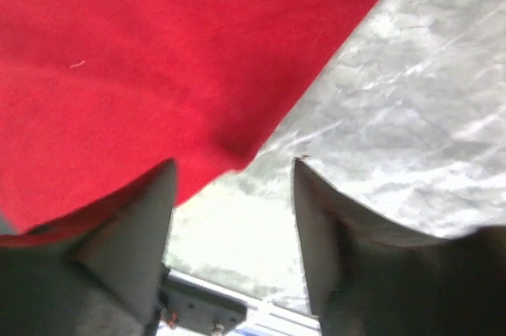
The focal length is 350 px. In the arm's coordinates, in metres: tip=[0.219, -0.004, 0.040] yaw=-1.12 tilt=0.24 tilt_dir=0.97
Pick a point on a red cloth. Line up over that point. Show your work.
Red cloth: pixel (128, 43)
Going straight down, the gripper lands at: (243, 121)
Offset right in the picture: about -0.051 m
Offset up in the picture: about 0.041 m
Picture right, in the arm's axes = (cos(yaw), sin(yaw)) = (cos(-1.12), sin(-1.12)) = (0.436, -0.900)
Picture up, in the arm's axes = (-sin(yaw), cos(yaw)) = (0.900, 0.436)
Move = offset right * picture right + offset up * picture up = -0.051 * (0.436, -0.900) + 0.041 * (0.900, 0.436) = (0.015, 0.064) m
New position = tip + move = (0.219, -0.004) + (0.015, 0.064) = (0.234, 0.060) m
Distance to move = sqrt(0.015^2 + 0.064^2) = 0.066 m
Already lined up (within 0.02 m)? 0.066 >= 0.02, so no
